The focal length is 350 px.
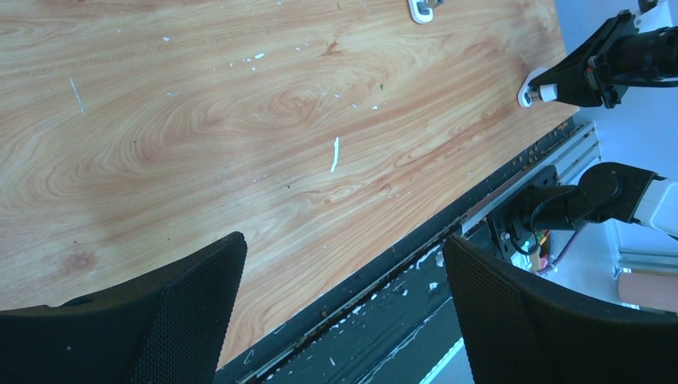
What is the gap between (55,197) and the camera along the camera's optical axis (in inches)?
8.17

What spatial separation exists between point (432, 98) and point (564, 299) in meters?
0.359

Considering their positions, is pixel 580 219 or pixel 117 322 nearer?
pixel 117 322

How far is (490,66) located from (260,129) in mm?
357

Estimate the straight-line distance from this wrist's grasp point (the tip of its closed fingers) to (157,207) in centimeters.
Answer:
15.8

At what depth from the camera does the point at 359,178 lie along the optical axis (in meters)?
0.339

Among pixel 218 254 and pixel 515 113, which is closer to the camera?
pixel 218 254

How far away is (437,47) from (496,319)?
0.390 metres

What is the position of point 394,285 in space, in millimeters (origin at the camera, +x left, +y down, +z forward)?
(-52, 93, 361)

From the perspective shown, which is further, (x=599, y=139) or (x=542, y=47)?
(x=599, y=139)

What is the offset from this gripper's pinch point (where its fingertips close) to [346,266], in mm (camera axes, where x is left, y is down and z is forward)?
(-2, 49, 178)

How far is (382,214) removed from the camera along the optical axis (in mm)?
354

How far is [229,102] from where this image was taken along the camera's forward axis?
27.0 cm

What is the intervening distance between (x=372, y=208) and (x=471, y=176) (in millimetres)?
169

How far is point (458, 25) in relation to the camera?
17.33 inches

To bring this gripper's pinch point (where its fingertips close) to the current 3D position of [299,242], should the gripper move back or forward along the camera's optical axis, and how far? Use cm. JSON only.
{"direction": "forward", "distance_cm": 15.0}

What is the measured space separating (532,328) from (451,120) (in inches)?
14.87

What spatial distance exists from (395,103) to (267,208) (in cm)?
18.3

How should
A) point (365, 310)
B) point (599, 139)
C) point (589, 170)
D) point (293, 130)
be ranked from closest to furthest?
point (293, 130) → point (365, 310) → point (589, 170) → point (599, 139)

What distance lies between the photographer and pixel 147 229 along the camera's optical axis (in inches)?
9.24

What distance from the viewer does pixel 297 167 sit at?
302mm

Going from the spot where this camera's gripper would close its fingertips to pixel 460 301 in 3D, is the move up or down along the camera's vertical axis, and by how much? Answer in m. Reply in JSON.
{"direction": "down", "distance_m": 0.020}

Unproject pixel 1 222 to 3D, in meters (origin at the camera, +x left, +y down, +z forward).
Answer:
(0.195, 0.015, 0.194)

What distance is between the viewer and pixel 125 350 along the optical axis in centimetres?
6.8

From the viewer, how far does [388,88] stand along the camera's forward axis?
367 millimetres

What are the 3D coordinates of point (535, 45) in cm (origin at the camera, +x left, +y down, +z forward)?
(-30.8, -24.4, 55.4)

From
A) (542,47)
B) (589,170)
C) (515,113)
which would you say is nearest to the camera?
(589,170)
